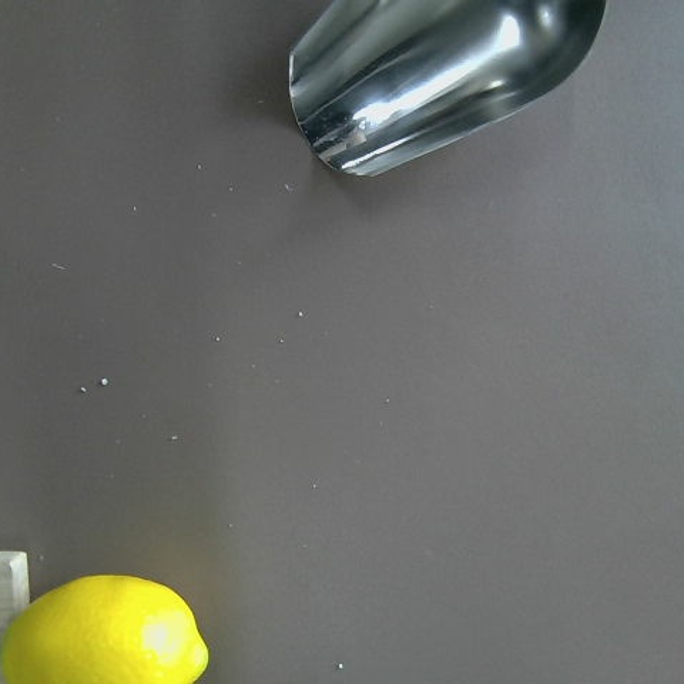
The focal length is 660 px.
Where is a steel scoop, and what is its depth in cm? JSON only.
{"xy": [446, 71], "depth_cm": 30.1}
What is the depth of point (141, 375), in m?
0.332
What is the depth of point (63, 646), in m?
0.283
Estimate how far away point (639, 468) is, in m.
0.342
